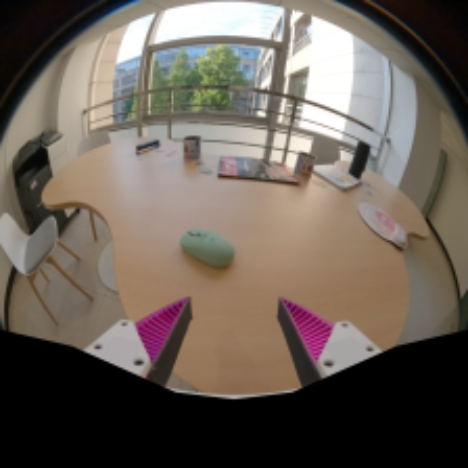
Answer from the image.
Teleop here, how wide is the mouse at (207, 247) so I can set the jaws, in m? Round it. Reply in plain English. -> Width-wise, the mouse at (207, 247) comes in at 0.05 m.
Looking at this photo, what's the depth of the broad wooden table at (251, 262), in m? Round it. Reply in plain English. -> The broad wooden table at (251, 262) sits 0.32 m from the camera.
